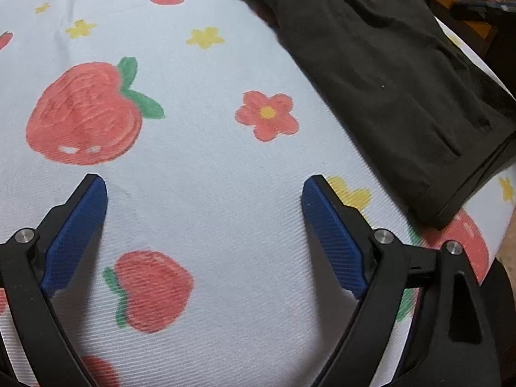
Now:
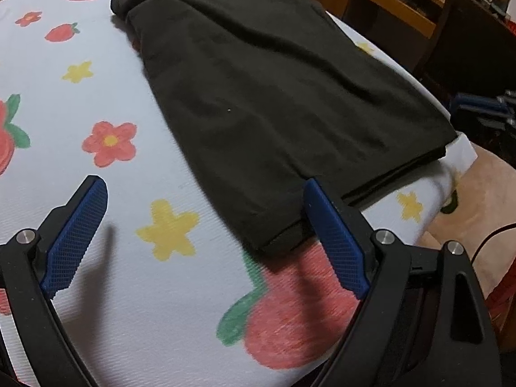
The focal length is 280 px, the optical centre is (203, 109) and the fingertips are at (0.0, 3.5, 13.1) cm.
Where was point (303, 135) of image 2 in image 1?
[442, 112]
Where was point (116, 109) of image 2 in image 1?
[264, 79]
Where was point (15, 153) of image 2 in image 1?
[144, 125]
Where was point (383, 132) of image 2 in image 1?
[486, 113]
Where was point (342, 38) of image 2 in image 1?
[436, 25]
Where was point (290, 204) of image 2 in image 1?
[450, 175]
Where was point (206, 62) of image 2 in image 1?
[348, 38]
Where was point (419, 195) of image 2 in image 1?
[511, 179]
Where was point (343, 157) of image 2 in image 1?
[470, 134]
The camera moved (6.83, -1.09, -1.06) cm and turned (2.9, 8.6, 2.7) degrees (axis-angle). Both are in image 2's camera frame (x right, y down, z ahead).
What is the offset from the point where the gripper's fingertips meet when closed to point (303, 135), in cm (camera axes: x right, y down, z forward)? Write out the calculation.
In image 1: (442, 112)
Lens distortion: too large to triangulate
Depth by eye: about 16.0 cm
Right of the camera: about 6.0 cm
Down from the camera: about 1.6 cm
Offset = (right, down, depth) - fingertips = (6.0, 1.6, 16.0) - (0.0, 3.5, 13.1) = (6.0, -1.9, 2.9) cm
Between the fingers? no
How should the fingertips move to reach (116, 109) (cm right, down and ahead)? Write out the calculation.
In image 1: (264, 79)
Lens distortion: small
Corrected for the turn = (264, 79) rotated by (-2.9, -8.6, -2.7) degrees = (220, 92)
Shift in x = 220 - 116 = 104 px
Pixels from centre = 220 - 203 = 17 px
Depth = (focal length * move right - pixels from centre * move ahead) / shift = (280 * 6.83 - 17 * (-1.06)) / 104 = (1912.4 - (-18.02)) / 104 = 1930.42 / 104 = 18.6 cm
Right of the camera: about -6.0 cm
Down from the camera: about 0.0 cm
Offset = (right, down, depth) - fingertips = (-6.0, 0.0, 18.6) - (0.0, 3.5, 13.1) = (-6.0, -3.5, 5.5) cm
Between the fingers? no
